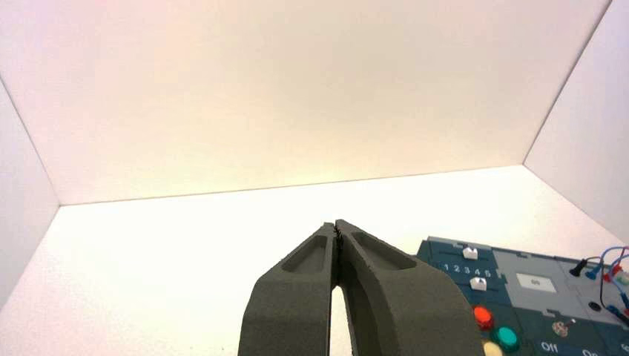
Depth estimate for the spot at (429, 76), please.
It's 26.1 in away.
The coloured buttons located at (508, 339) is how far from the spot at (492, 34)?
Around 22.3 in, point to point.
